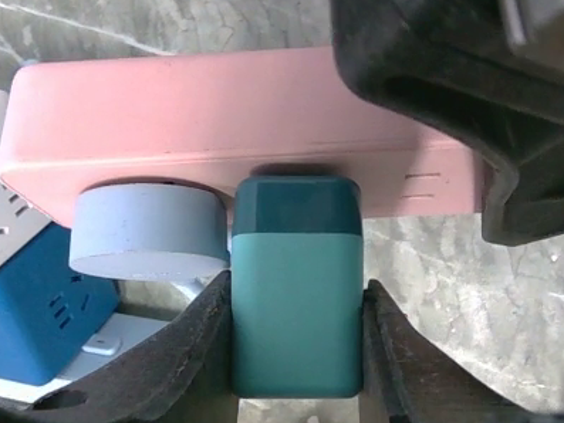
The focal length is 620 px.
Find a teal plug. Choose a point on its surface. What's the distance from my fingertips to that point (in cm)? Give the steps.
Where the fingertips would meet: at (307, 290), depth ≈ 14.9 cm
Teal plug: at (297, 220), depth ≈ 12.1 cm
Ahead = object depth - fingertip depth = 12.1 - 14.9 = -2.8 cm
Right of the fingertips ≈ -0.1 cm
Down from the fingertips ≈ -1.7 cm
Distance = sqrt(ahead^2 + right^2 + down^2) = sqrt((-2.8)^2 + (-0.1)^2 + (-1.7)^2) = 3.3 cm
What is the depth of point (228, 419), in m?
0.113
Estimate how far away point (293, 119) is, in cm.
12.5
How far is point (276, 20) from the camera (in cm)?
25.8
